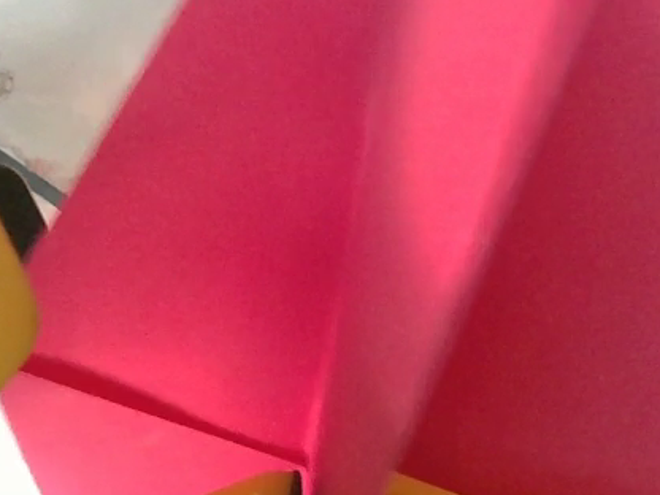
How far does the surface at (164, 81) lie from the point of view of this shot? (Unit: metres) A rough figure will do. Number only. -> 0.11
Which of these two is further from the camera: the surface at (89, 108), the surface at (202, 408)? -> surface at (89, 108)
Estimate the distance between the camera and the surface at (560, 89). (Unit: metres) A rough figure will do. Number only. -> 0.09
